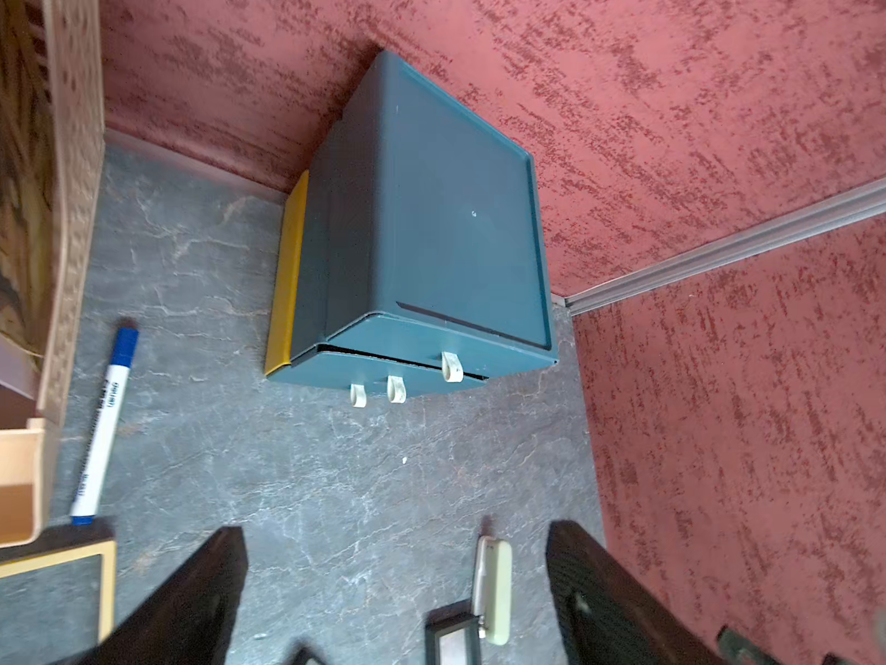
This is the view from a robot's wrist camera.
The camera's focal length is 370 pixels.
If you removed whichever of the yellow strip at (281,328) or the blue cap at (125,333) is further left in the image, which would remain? the yellow strip
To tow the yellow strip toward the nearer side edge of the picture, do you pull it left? yes
